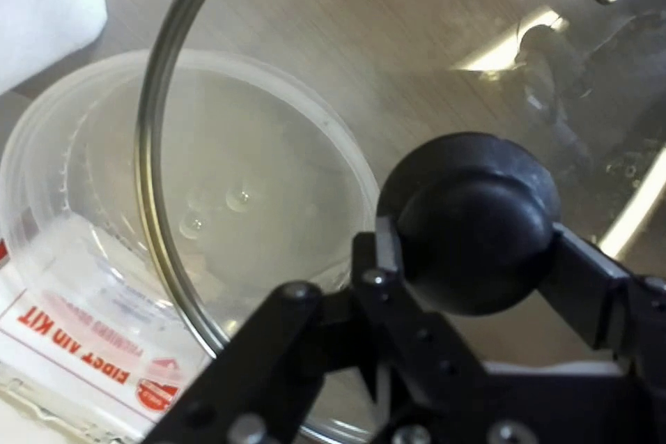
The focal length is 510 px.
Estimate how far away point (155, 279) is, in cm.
44.0
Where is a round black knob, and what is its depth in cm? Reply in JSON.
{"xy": [476, 220], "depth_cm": 14.8}
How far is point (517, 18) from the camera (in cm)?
31.8
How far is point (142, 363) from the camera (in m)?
0.421
